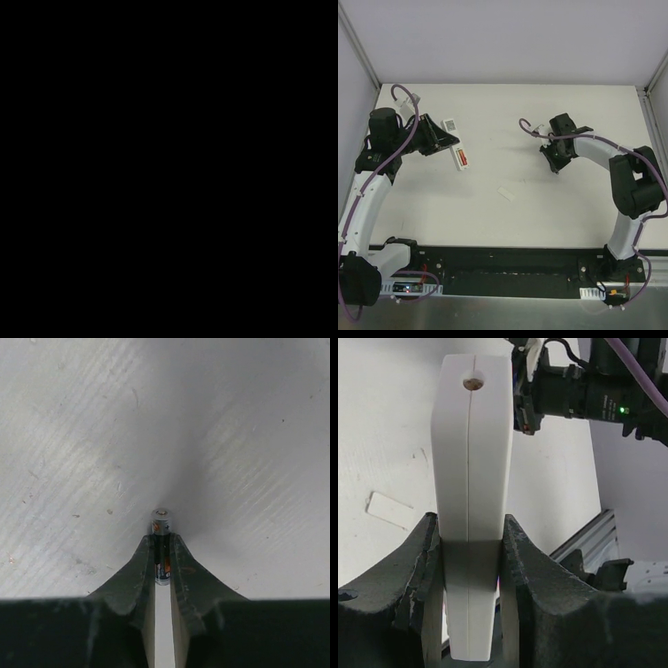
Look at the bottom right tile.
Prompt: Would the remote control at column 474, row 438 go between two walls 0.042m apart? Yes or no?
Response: Yes

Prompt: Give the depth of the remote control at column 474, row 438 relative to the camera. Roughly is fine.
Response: Depth: 0.09m.

